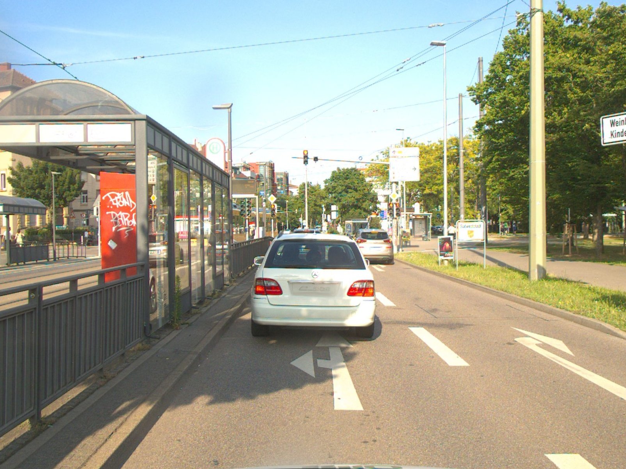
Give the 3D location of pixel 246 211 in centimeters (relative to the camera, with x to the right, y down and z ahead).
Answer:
(-442, -144, 4196)

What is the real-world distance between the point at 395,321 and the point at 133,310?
17.8ft

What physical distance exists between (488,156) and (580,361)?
2670 cm

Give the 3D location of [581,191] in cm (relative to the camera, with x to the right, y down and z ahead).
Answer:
(1146, -177, 2686)

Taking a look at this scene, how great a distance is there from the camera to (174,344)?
7.75m

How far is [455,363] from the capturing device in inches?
297

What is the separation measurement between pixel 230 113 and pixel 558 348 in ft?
37.7

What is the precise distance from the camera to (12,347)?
156 inches

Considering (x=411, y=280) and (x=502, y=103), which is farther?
(x=502, y=103)

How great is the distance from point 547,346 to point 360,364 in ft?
9.64

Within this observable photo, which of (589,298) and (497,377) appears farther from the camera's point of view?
(589,298)

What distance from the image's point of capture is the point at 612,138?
11.1 meters

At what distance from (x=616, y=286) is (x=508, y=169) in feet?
66.6

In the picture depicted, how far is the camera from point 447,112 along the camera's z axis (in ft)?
84.0

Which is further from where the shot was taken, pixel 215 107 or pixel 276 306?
pixel 215 107

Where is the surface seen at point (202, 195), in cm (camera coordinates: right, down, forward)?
(-200, -67, 1146)

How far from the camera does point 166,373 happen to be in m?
6.24

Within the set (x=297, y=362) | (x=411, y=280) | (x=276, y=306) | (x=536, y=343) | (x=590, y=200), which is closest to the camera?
(x=297, y=362)

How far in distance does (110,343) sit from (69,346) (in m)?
0.98

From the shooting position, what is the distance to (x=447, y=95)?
83.7 feet

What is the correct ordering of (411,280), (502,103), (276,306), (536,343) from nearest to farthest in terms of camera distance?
(276,306)
(536,343)
(411,280)
(502,103)

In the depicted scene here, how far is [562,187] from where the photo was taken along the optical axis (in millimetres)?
27348

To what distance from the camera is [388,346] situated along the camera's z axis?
853 centimetres
